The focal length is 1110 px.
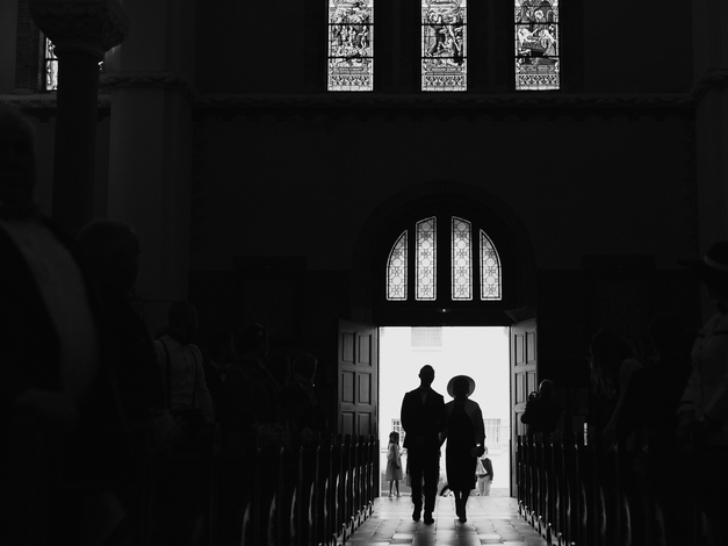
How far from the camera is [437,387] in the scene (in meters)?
27.3

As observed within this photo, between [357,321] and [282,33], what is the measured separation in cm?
461

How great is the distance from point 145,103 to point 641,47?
7425 mm

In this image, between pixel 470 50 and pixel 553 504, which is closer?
pixel 553 504

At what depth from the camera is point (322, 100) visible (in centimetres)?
1691

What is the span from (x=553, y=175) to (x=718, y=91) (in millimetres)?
2686

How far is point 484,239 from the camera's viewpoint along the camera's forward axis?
56.0ft

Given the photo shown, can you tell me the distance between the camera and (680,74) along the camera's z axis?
54.5ft

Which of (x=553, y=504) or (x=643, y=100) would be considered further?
(x=643, y=100)

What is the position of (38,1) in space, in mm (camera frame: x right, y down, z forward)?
(-3257, -2721, 11481)

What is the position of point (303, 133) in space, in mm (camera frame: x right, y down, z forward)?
(-909, -2122, 17005)

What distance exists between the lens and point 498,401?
2734 centimetres

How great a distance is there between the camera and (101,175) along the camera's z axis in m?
16.6

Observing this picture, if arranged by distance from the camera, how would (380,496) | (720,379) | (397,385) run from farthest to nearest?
(397,385) > (380,496) > (720,379)

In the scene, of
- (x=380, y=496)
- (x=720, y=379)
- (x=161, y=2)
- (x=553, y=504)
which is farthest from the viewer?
(x=380, y=496)

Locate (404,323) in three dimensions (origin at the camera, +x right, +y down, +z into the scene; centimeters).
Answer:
(63, 78, 1698)

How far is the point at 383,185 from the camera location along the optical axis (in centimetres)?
1682

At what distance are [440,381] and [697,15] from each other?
13.3m

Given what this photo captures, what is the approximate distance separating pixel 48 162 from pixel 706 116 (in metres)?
9.77

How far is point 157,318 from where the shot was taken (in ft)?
51.0

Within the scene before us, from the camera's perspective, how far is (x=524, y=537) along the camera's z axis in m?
10.5

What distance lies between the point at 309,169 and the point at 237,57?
208cm
